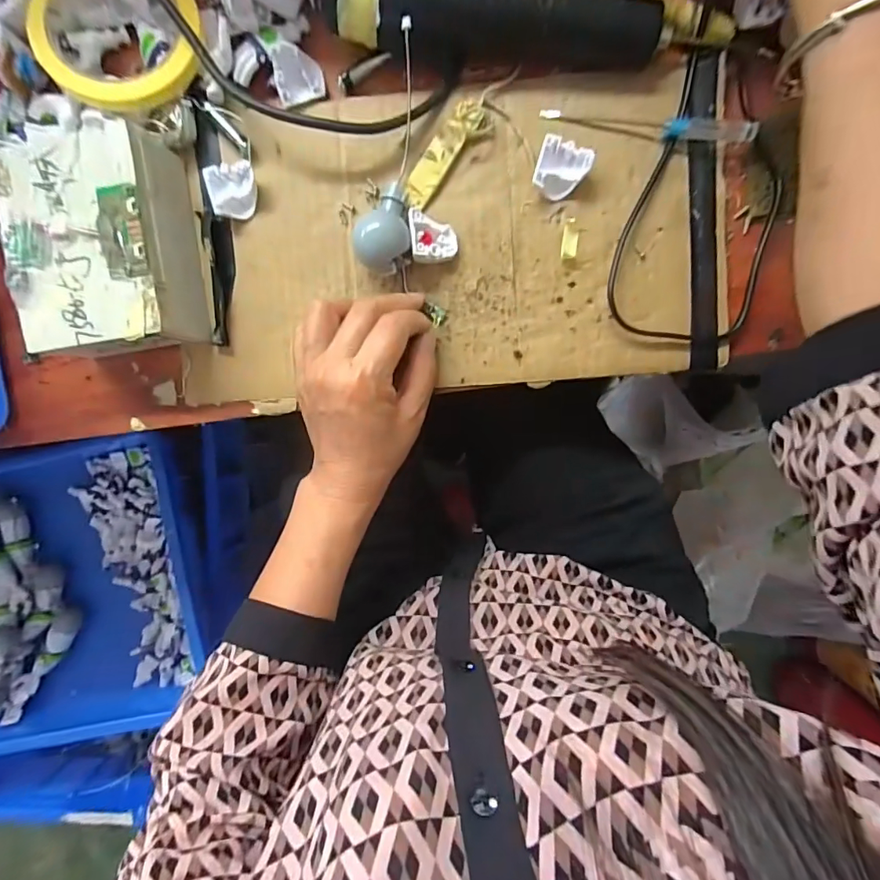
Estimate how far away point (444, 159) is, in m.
0.304
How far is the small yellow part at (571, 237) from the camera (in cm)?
31.1
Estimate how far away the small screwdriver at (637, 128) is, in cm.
29.5
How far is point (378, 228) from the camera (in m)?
0.293
